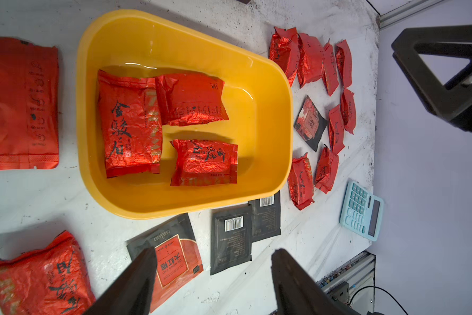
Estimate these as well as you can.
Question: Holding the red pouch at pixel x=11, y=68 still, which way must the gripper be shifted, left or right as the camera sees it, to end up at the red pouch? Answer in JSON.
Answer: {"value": "left"}

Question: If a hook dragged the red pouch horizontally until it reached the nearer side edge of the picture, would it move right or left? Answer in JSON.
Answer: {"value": "left"}

